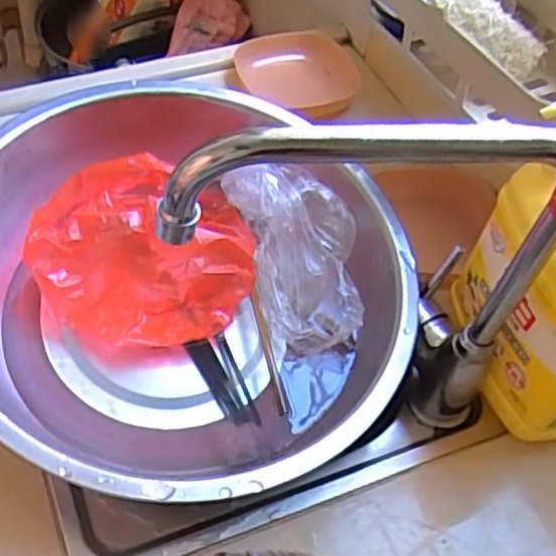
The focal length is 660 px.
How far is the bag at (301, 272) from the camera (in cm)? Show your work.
Edge pixels: (276, 164), (339, 350)
True size ≈ 17.0 cm
Size in the image = √((339 − 276)² + (350 − 164)²) = 196 px
Distance = focal length × true size ÷ size in the image = 660 × 17.0 ÷ 196 = 57.2 cm
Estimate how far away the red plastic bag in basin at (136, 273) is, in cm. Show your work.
Edge pixels: (21, 250), (255, 250)
True size ≈ 20.1 cm
Size in the image = 255 − 21 = 234 px
Distance = focal length × true size ÷ size in the image = 660 × 20.1 ÷ 234 = 56.7 cm
